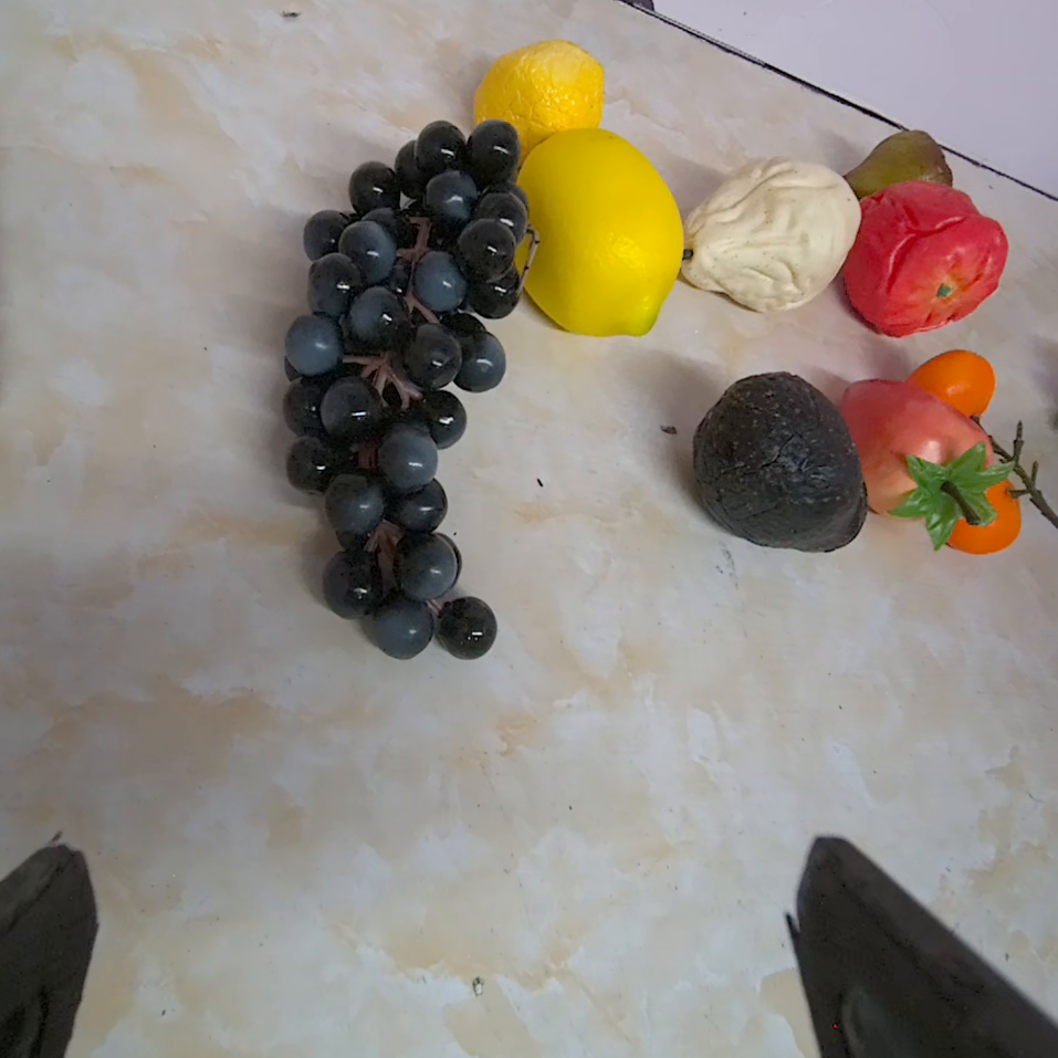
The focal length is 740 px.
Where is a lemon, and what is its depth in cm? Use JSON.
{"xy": [605, 213], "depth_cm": 26.9}
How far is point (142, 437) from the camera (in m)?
0.225
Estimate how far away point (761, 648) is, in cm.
28.7
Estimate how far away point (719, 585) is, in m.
0.292
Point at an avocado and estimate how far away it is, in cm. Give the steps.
Pixel: (774, 458)
Endpoints: (780, 373), (780, 546)
Span in the image = 546 - 373 = 173 px
Real span ≈ 6.0 cm
Depth = focal length · real span / span in the image = 740 · 6.0 / 173 = 25.7 cm
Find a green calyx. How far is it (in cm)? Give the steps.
Pixel: (951, 494)
Endpoints: (933, 544), (961, 456)
Span in the image = √((961 - 933)² + (544 - 456)²) = 92 px
Real span ≈ 3.7 cm
Depth = focal length · real span / span in the image = 740 · 3.7 / 92 = 29.8 cm
